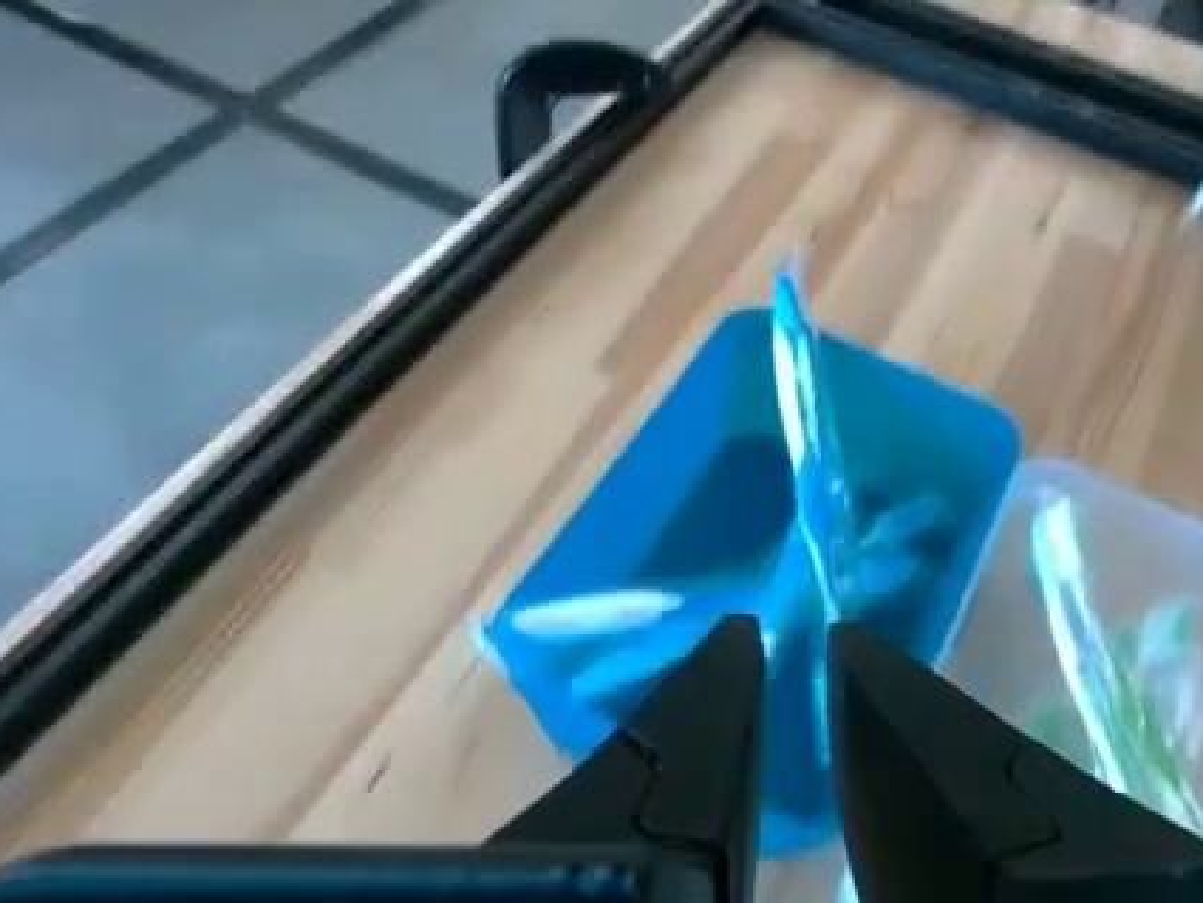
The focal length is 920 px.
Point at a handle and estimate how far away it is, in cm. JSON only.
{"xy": [573, 69], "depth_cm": 50.8}
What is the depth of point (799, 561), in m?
0.329
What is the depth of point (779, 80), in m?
0.587
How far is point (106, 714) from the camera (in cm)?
31.7
